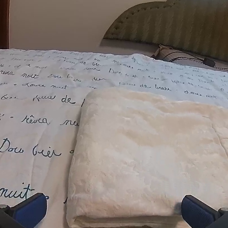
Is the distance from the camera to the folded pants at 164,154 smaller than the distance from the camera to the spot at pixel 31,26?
yes
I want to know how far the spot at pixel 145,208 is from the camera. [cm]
Looks like 14 centimetres.
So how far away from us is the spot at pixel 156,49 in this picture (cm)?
That's 145 centimetres.
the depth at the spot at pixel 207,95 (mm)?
480 millimetres or so.
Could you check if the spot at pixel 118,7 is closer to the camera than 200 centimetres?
yes
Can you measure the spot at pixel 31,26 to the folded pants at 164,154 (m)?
Around 1.51 metres, point to point.
